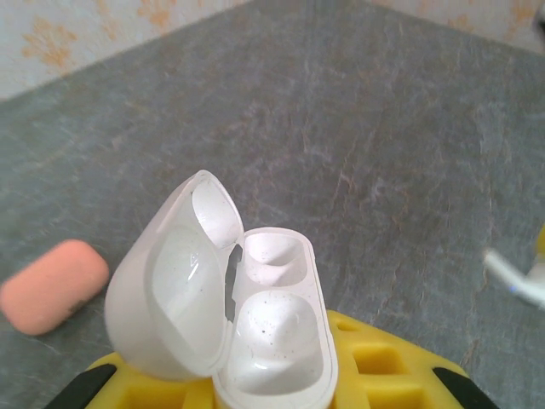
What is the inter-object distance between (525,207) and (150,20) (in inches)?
18.67

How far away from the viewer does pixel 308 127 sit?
13.22 inches

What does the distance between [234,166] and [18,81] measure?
0.899 feet

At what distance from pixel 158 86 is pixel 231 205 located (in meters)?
0.335

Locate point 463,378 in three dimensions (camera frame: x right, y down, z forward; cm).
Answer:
(3.5, 3.1, 5.9)

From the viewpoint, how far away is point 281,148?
31.5 cm

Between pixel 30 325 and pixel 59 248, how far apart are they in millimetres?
50

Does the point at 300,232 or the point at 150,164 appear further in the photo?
the point at 150,164

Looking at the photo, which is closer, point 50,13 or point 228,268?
point 228,268

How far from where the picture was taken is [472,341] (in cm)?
20.5

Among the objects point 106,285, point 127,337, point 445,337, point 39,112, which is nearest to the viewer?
point 127,337

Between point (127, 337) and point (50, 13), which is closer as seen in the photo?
point (127, 337)

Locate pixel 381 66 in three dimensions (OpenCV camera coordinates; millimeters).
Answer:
(140, -171, 412)

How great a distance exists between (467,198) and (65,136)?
0.373 metres

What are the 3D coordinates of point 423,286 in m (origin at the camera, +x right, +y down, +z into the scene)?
(0.106, 0.055, 0.227)

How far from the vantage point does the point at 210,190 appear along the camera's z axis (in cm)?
9.2

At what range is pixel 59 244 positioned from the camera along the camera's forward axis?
0.247 meters

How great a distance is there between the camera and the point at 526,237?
253 mm

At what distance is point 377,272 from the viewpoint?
0.234m

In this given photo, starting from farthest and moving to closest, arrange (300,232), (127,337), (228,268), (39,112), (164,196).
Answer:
(39,112) → (164,196) → (300,232) → (228,268) → (127,337)

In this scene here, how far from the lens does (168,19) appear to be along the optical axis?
45.8 cm

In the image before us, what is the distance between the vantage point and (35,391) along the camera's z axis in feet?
0.609

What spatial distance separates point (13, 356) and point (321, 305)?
0.216 meters
